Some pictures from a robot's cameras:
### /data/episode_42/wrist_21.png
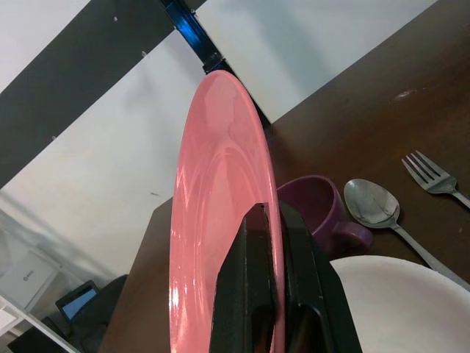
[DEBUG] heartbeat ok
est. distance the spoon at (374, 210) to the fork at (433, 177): 6 cm.
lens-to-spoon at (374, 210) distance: 26 cm.
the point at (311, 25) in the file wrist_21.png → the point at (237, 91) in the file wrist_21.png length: 85 cm.
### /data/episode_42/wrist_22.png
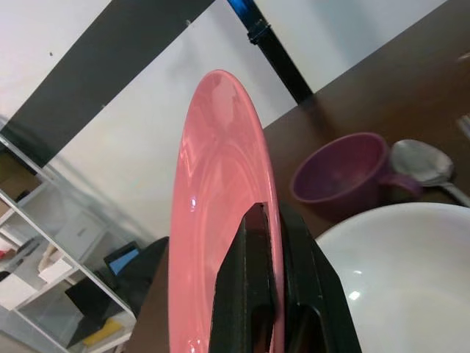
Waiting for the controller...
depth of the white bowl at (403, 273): 19 cm.
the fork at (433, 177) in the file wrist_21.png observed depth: 26 cm.
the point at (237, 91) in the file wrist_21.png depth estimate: 11 cm.
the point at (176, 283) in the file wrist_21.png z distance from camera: 21 cm.
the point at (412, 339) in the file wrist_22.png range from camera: 17 cm.
